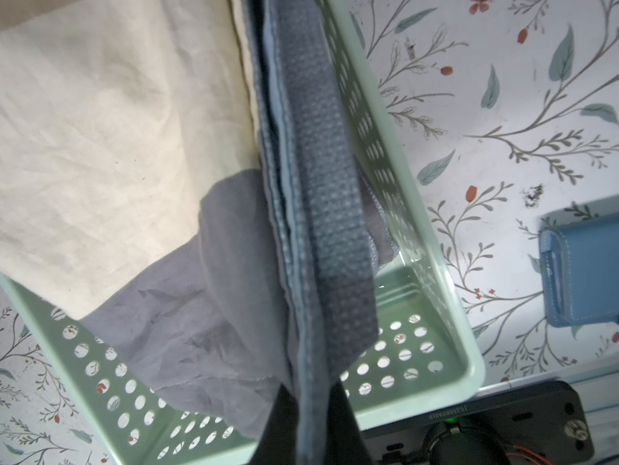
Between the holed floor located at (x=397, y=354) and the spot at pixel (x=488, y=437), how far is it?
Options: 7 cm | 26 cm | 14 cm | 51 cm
14 cm
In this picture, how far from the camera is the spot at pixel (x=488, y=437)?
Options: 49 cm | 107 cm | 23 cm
23 cm
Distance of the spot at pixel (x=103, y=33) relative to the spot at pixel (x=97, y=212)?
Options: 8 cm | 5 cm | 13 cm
8 cm
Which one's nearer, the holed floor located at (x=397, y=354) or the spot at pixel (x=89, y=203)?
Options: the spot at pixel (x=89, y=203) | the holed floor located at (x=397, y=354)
the spot at pixel (x=89, y=203)
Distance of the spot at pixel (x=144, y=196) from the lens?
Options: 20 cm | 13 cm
13 cm
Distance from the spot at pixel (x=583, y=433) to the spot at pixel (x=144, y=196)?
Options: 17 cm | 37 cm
37 cm
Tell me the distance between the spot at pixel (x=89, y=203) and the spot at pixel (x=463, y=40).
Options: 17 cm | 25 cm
25 cm
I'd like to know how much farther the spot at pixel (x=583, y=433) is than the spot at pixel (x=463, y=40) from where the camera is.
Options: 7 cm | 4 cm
4 cm
